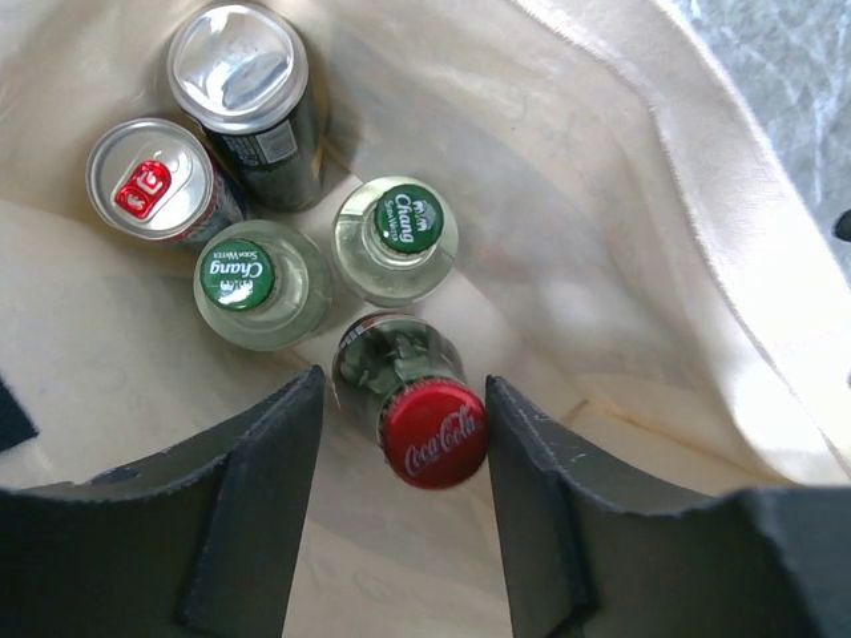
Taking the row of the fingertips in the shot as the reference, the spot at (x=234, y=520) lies below it.
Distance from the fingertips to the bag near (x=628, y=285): 13.5 cm.
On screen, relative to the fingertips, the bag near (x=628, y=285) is higher.
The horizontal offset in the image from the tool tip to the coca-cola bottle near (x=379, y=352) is 1.1 cm left.
